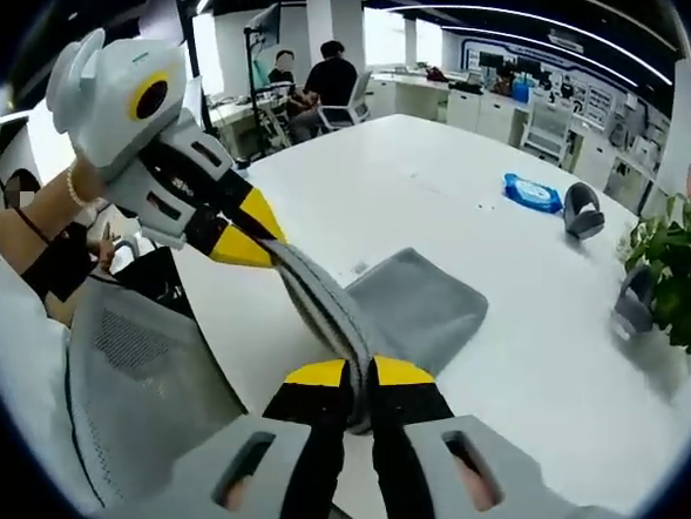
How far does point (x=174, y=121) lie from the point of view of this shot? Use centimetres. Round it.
Approximately 12 centimetres.
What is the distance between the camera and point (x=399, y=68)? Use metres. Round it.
Approximately 3.93 metres.
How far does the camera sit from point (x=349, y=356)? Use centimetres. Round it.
Approximately 12 centimetres.
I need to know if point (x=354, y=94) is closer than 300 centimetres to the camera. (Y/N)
Y.
